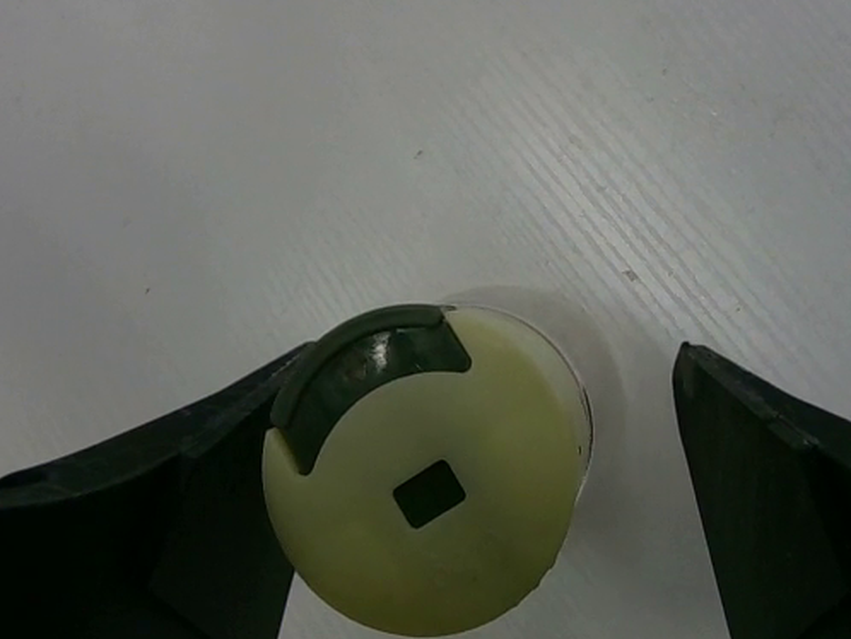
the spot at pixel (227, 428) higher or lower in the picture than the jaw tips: lower
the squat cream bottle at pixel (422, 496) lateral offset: 1.0 cm left
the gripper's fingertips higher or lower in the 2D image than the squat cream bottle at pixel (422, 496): higher
